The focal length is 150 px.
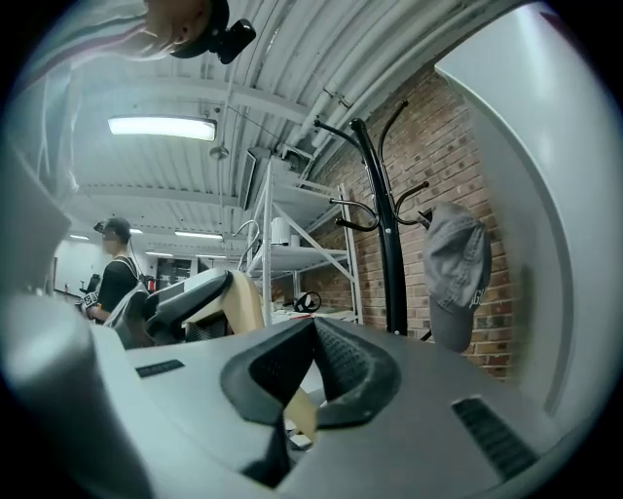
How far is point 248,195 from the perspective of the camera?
213.0 centimetres

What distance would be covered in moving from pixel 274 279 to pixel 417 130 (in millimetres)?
2800

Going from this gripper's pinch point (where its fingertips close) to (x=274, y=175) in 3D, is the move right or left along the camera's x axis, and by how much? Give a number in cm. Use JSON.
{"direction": "left", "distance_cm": 23.9}

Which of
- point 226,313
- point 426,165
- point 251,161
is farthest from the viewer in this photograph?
point 251,161

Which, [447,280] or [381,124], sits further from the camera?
[381,124]

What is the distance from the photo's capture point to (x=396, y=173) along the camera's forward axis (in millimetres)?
807

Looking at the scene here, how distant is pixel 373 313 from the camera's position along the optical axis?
0.904 metres

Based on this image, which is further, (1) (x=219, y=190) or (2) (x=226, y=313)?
(1) (x=219, y=190)

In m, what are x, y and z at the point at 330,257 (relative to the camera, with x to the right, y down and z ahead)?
(0.109, 0.063, 0.908)

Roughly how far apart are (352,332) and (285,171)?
1864mm

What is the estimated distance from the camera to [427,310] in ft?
2.009

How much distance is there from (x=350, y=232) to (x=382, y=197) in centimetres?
71.9

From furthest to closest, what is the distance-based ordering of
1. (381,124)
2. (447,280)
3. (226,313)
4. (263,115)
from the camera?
(263,115) → (381,124) → (447,280) → (226,313)

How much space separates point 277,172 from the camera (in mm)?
1627

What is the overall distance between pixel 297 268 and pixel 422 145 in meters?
1.571

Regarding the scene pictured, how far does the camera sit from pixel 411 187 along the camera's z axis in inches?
28.62

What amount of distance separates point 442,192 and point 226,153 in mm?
1819

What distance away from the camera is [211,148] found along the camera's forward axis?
3.662ft

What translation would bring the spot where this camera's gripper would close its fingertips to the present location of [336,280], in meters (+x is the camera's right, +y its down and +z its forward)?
(0.216, 0.238, 1.182)

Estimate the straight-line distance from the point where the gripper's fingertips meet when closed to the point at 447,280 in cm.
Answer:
23.6

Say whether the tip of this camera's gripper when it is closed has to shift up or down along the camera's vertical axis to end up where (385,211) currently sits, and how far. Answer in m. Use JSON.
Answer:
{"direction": "up", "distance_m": 0.144}

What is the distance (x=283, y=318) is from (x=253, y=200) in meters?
2.053

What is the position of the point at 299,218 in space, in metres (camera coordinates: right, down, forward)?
(-0.136, -0.289, 1.443)

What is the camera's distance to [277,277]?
98.51 inches

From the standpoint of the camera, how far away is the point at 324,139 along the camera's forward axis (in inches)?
46.76

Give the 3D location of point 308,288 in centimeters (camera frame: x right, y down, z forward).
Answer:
(-5.9, 49.6, 172.5)
